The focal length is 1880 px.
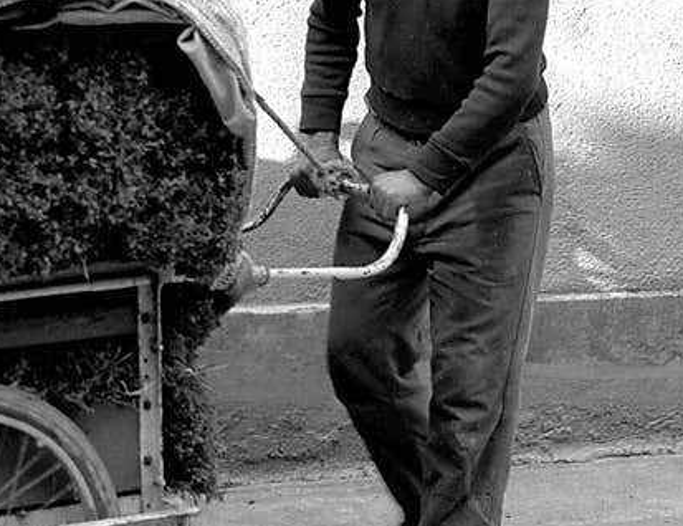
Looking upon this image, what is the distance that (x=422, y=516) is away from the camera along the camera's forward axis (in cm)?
454

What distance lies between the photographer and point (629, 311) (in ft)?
19.3

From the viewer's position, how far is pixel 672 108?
5.91m

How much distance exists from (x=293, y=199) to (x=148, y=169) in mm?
1817

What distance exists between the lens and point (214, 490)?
163 inches

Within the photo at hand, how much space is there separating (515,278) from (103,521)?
1169 millimetres

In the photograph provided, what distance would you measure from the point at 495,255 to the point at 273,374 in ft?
4.31

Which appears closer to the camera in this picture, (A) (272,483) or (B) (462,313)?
(B) (462,313)

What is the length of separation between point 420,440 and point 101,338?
101 centimetres

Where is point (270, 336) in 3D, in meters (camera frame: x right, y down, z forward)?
(-0.21, 0.22, 5.51)

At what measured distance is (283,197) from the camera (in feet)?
16.5

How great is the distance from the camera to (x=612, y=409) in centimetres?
593

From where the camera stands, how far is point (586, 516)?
5466 millimetres

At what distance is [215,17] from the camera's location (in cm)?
373

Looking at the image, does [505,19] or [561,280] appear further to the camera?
[561,280]

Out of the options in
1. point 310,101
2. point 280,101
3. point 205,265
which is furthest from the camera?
point 280,101

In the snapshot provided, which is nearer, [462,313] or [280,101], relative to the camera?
[462,313]

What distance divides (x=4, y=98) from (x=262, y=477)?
2328 millimetres

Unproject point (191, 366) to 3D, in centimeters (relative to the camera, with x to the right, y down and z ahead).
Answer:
(-33, 23, 413)

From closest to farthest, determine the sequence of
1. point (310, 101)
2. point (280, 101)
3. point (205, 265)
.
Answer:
point (205, 265), point (310, 101), point (280, 101)

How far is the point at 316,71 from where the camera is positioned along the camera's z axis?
15.1 feet

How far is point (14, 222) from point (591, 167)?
2.65 m

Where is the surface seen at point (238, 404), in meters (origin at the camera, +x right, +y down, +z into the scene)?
(-0.30, 0.41, 5.50)
